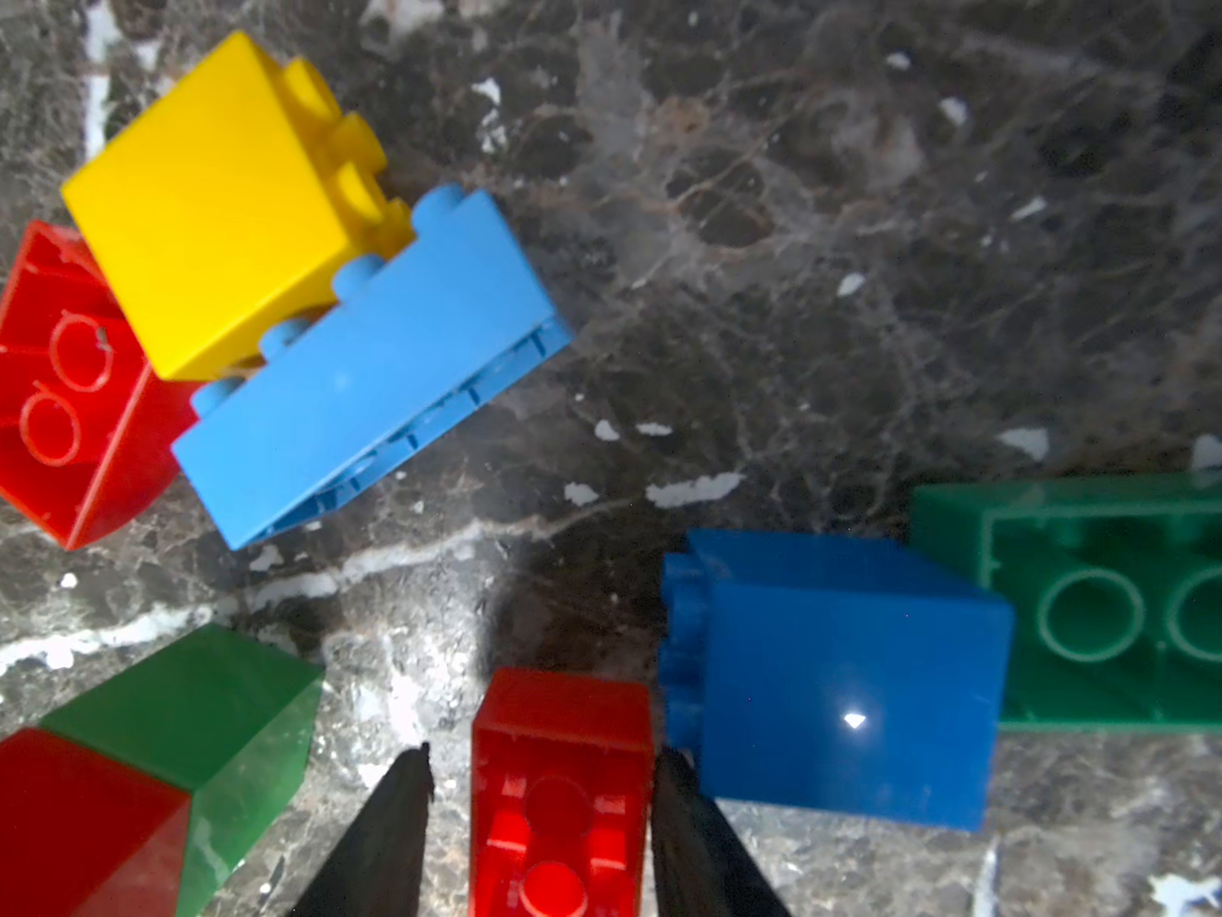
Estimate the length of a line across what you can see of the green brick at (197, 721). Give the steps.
Physical size ≈ 4.2 cm
Opposite edges: (150, 656), (271, 822)
Size in pixels = √((271 - 150)² + (822 - 656)²) = 205 px
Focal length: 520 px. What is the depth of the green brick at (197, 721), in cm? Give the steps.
Distance from the camera = focal length × physical size / size in pixels = 520 × 4.2 / 205 = 10.7 cm
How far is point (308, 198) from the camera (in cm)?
7.4
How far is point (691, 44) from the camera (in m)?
0.092
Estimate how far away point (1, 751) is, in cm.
8.2
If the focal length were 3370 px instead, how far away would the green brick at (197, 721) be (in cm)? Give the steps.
Distance from the camera = focal length × physical size / size in pixels = 3370 × 4.2 / 205 = 69.0 cm
